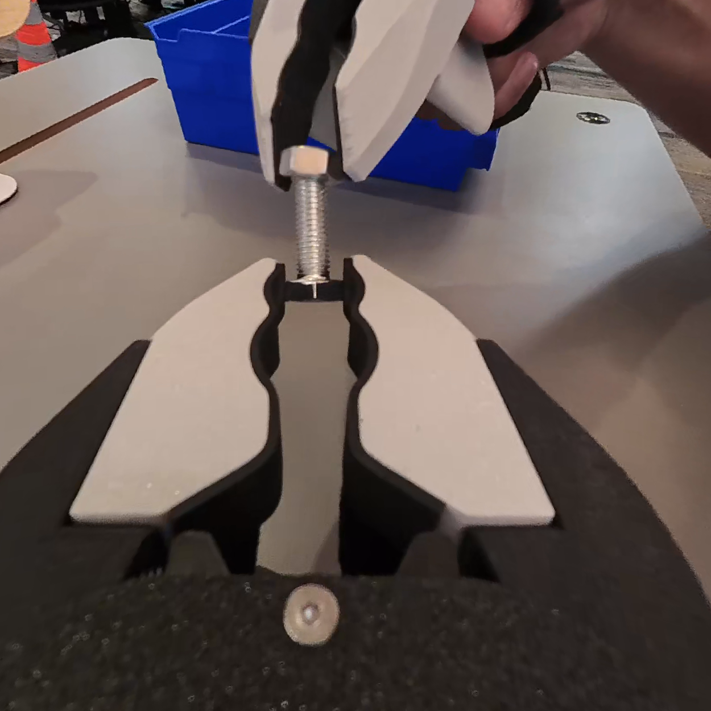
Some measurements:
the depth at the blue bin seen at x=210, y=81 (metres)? roughly 0.349 metres
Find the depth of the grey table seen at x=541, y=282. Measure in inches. roughly 12.3 inches
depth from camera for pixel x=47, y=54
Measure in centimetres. roughly 137.2 centimetres
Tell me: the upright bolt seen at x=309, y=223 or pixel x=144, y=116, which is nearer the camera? the upright bolt seen at x=309, y=223
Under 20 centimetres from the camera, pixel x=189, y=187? no
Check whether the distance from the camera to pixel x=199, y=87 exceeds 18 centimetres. yes
